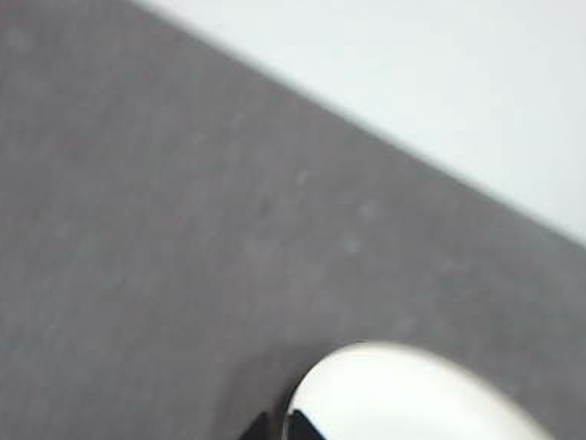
Compared with the spot at pixel (571, 98), is the spot at pixel (346, 245) closer to the camera?
1) Yes
2) No
1) Yes
Camera-to-spot at pixel (124, 358) range?
1) 9 in
2) 13 in
2) 13 in
Distance from the spot at pixel (346, 245) to the spot at pixel (571, 98)?
1) 3 in
2) 13 in
3) 2 in
4) 7 in
2) 13 in
Which is further into the scene, the spot at pixel (466, 54) or the spot at pixel (181, 125)?
1) the spot at pixel (466, 54)
2) the spot at pixel (181, 125)
1) the spot at pixel (466, 54)
At what distance from the camera does the spot at pixel (194, 81) appear?
1) 5 in
2) 11 in
3) 25 in
4) 55 in
3) 25 in
How far away does the spot at pixel (184, 44) sit from the point where this was shot?
1) 15 in
2) 27 in
3) 50 in
2) 27 in
Let me check the distance from the spot at pixel (184, 44) to the spot at pixel (181, 125).
1) 21 in
2) 12 in
3) 7 in
3) 7 in
